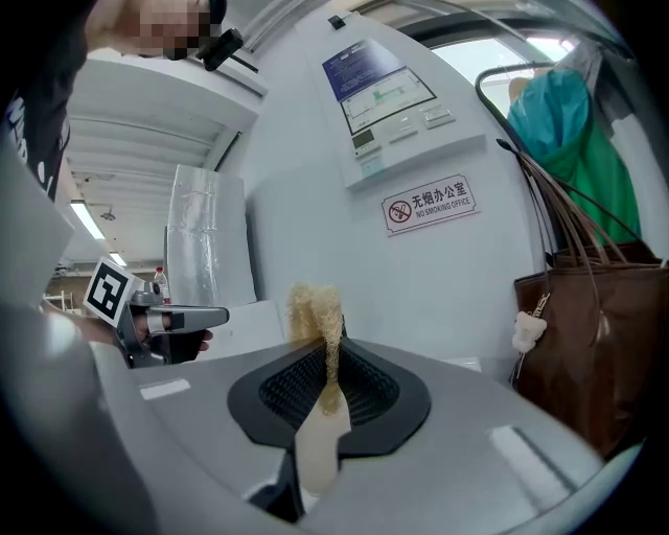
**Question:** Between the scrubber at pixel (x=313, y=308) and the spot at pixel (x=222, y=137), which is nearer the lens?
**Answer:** the scrubber at pixel (x=313, y=308)

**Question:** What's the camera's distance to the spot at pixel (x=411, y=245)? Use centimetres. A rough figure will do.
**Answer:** 41 centimetres

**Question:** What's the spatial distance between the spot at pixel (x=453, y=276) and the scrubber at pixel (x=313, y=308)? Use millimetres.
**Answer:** 394 millimetres

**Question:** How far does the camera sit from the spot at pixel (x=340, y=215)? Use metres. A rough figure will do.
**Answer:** 0.52 metres

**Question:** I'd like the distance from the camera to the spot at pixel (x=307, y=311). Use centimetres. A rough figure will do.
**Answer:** 11 centimetres

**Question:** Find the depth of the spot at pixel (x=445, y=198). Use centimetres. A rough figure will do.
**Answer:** 35 centimetres

